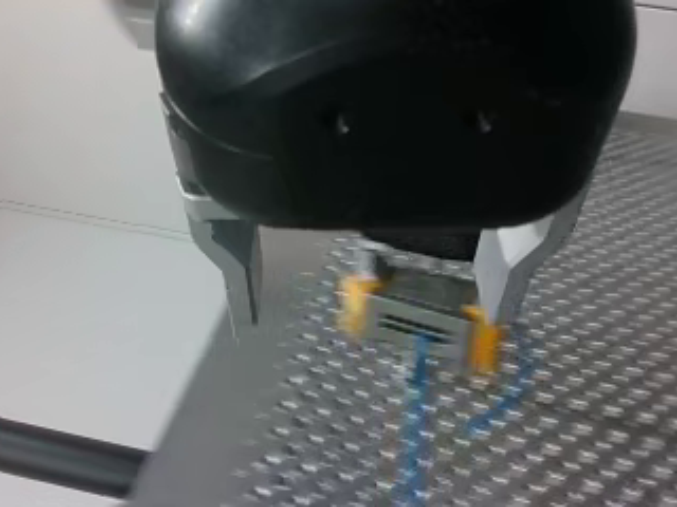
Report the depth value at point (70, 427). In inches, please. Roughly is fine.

47 in

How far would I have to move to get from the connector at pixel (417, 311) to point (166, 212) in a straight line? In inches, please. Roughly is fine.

56 in

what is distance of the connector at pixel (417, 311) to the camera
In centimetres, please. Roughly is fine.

28 cm

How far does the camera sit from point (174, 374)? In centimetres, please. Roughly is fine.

132 cm

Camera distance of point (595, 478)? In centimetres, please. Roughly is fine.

35 cm

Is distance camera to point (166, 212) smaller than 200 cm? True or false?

true

